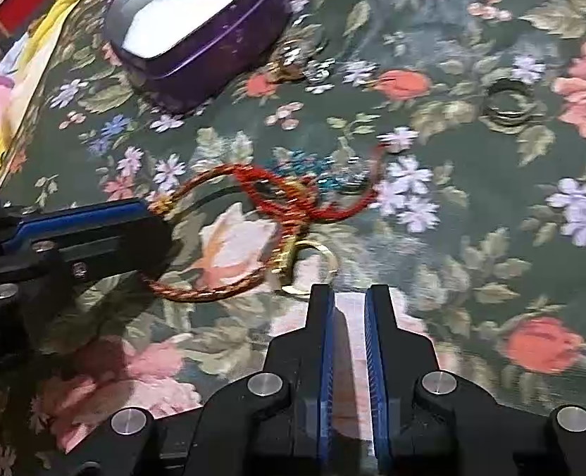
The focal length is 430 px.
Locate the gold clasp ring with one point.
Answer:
(313, 267)

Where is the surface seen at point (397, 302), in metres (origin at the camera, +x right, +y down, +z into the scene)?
(0.031, 0.020, 0.127)

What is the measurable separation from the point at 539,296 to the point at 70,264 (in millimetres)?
134

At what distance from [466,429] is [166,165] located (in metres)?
0.149

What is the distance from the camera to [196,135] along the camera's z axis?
179mm

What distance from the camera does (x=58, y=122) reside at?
0.677ft

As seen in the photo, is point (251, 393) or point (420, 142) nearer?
point (251, 393)

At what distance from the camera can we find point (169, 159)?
6.90 inches

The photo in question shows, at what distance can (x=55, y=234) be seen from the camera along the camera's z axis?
0.121 meters

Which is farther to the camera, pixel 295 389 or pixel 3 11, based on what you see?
pixel 3 11

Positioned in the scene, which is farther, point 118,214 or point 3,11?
point 3,11

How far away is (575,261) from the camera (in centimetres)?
10.8

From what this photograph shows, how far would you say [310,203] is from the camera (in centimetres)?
14.9

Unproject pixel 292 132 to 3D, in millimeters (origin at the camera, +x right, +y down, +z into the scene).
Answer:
(0, -41, 168)

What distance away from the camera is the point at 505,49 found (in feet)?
0.517

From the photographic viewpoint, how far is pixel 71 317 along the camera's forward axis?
0.148 meters

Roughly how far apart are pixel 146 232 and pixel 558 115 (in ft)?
0.516

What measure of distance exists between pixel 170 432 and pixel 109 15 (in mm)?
220
